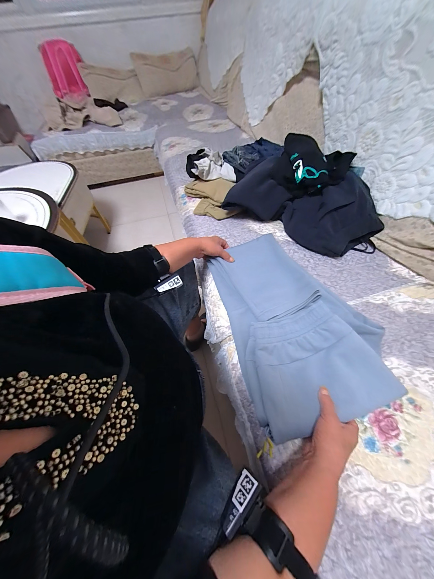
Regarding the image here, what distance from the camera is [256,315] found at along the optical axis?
473 millimetres

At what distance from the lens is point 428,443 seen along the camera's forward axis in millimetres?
339

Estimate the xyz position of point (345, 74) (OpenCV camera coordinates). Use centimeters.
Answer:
(41.3, -69.1, 60.2)

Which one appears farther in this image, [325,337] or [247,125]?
[247,125]

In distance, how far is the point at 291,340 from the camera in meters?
0.424

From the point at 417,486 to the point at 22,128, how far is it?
3124mm

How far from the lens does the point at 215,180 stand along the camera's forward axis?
29.61 inches

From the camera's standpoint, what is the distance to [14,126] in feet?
5.029

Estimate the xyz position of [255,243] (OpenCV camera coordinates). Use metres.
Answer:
(0.125, -0.148, 0.600)

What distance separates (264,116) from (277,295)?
44.00 inches

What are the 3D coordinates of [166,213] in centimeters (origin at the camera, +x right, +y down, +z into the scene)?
(-38.7, -58.2, 143.5)

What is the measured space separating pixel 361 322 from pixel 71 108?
2.104 meters

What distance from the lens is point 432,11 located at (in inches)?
16.50

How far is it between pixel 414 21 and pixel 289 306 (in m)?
0.730

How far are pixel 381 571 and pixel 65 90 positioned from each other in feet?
8.884

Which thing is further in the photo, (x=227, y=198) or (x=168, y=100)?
(x=168, y=100)

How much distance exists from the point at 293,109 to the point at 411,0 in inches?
18.57

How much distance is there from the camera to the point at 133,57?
4.747 feet

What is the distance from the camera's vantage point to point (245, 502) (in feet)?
0.818

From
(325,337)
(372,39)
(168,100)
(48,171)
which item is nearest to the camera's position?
(325,337)

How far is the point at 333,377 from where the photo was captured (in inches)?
14.97

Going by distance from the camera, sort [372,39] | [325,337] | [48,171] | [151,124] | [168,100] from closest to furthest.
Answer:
1. [325,337]
2. [372,39]
3. [48,171]
4. [151,124]
5. [168,100]
